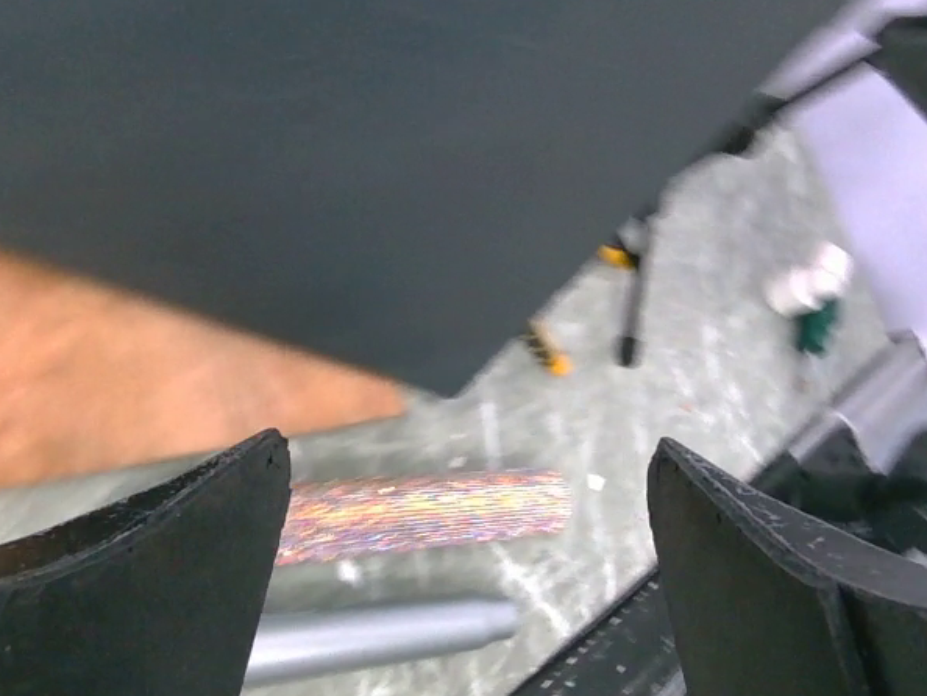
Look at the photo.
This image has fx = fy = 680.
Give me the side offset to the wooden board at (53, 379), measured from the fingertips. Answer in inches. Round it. Left 7 in.
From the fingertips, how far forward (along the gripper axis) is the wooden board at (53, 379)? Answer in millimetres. 98 mm.
